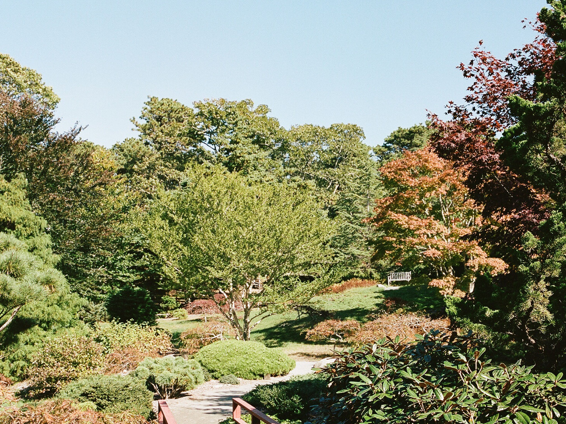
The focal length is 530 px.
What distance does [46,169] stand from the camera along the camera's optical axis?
854 inches

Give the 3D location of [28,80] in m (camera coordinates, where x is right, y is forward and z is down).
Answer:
(-19.11, 40.92, -9.72)

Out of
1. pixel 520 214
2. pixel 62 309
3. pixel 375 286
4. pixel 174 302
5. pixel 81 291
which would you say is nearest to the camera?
pixel 520 214

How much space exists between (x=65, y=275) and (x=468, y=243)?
52.0 feet

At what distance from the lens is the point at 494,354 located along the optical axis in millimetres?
5013

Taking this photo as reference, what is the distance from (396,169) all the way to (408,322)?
638cm

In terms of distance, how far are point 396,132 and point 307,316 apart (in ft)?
120

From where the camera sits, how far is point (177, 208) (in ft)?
71.1

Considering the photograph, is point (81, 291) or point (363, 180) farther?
point (363, 180)

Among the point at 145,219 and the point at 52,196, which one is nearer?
the point at 52,196

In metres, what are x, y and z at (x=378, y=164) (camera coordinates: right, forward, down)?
(8.98, 50.52, -4.28)

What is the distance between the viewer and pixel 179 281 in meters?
20.1

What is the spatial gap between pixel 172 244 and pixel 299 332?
774 cm

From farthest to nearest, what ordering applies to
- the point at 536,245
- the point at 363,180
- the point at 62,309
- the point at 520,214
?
the point at 363,180 > the point at 62,309 > the point at 520,214 > the point at 536,245

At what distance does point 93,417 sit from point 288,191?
805 inches

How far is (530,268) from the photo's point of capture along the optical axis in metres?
4.67

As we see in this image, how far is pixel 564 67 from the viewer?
517 cm

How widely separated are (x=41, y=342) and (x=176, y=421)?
305 inches

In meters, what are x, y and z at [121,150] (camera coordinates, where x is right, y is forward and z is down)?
(-13.61, 45.43, -5.04)

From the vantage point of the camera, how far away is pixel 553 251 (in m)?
4.61

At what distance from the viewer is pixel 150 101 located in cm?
4367

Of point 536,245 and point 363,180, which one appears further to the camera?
point 363,180

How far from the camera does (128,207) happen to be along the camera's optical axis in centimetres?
2848
